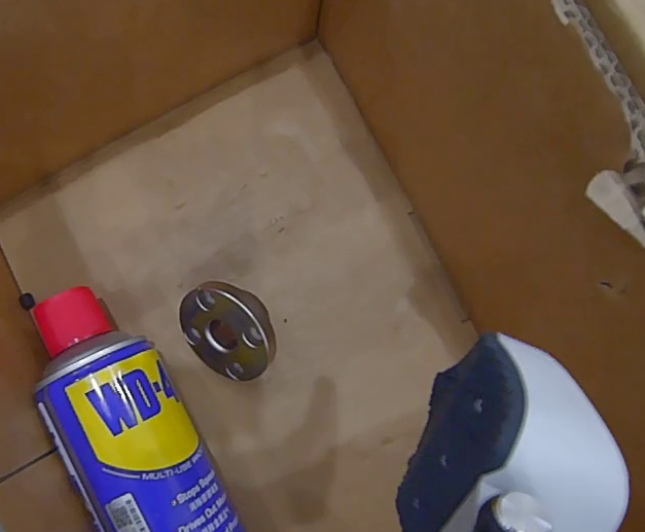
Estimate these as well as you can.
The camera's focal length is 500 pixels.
Operator: how far is the spot at pixel <489, 247> from the spot at pixel <329, 349> in real life
(A) 95 mm (B) 65 mm (C) 139 mm
Robot: A
Operator: distance camera the spot at pixel <284, 128>
(A) 157 mm (B) 285 mm
Robot: B
Operator: How much distance separates the camera from the spot at pixel <109, 178>?
(A) 272 mm (B) 447 mm
Robot: A
Operator: Estimate depth: the spot at pixel <329, 349>.
(A) 165 mm (B) 273 mm
Robot: B
Operator: Estimate the distance from the camera to the spot at pixel <568, 106>.
(A) 88 mm (B) 154 mm (C) 269 mm (D) 51 mm
Robot: B
Operator: Depth to the spot at pixel <229, 294>, please.
(A) 111 mm (B) 228 mm
Robot: B
Operator: distance camera the spot at pixel <489, 247>
(A) 437 mm (B) 231 mm
Robot: B
Operator: From the camera, how far is the spot at pixel <238, 344>?
(A) 239 mm (B) 476 mm
Robot: A
